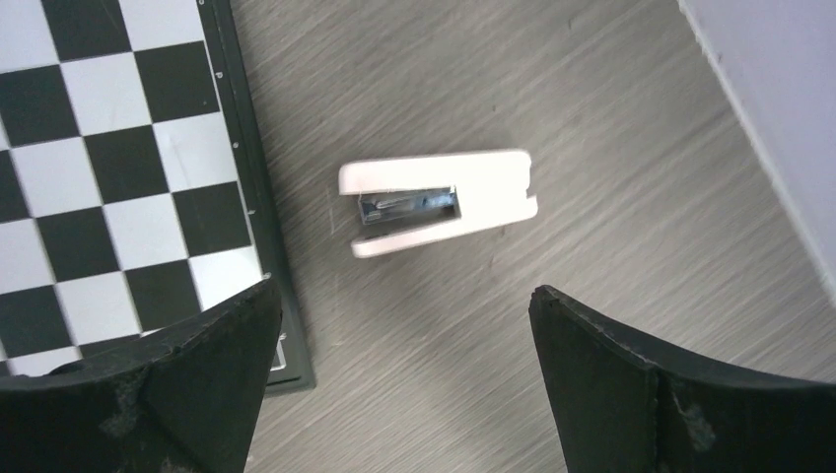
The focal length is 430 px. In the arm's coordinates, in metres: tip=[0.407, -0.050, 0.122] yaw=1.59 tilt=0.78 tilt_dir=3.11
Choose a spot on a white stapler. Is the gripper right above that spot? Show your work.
White stapler: at (437, 197)
Going straight down, the gripper lands at: (396, 254)
Gap right in the image ≈ 0.021 m
Gap up in the image ≈ 0.035 m
Image right, in the arm's axes = (cos(yaw), sin(yaw)) = (cos(1.59), sin(1.59)) = (-0.019, 1.000)
Image up, in the arm's axes = (-sin(yaw), cos(yaw)) = (-1.000, -0.019)
Move = gap right * image right + gap up * image up = 0.021 * (-0.019, 1.000) + 0.035 * (-1.000, -0.019) = (-0.035, 0.020) m
New position = tip + move = (0.407, -0.050) + (-0.035, 0.020) = (0.372, -0.030) m
Length of the move = sqrt((-0.035)^2 + 0.020^2) = 0.040 m
Lined up (within 0.02 m)? 0.040 >= 0.02, so no
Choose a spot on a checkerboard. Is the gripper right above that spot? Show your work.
Checkerboard: at (129, 251)
Going straight down, the gripper lands at: (396, 254)
Gap right in the image ≈ -0.141 m
Gap up in the image ≈ 0.006 m
Image right, in the arm's axes = (cos(yaw), sin(yaw)) = (cos(1.59), sin(1.59)) = (-0.019, 1.000)
Image up, in the arm's axes = (-sin(yaw), cos(yaw)) = (-1.000, -0.019)
Move = gap right * image right + gap up * image up = -0.141 * (-0.019, 1.000) + 0.006 * (-1.000, -0.019) = (-0.003, -0.141) m
New position = tip + move = (0.407, -0.050) + (-0.003, -0.141) = (0.404, -0.191) m
Length of the move = sqrt((-0.003)^2 + (-0.141)^2) = 0.141 m
Lined up (within 0.02 m)? 0.141 >= 0.02, so no
